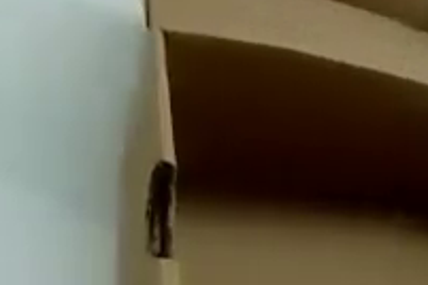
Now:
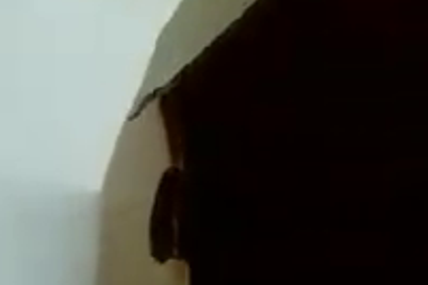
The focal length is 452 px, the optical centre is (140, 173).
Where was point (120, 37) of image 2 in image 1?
hidden
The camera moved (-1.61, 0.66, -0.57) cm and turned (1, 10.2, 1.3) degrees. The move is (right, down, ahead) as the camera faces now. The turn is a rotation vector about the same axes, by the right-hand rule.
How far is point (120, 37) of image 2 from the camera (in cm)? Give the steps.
Same point in image 1: hidden, so can't triangulate
Depth ≈ 32.1 cm
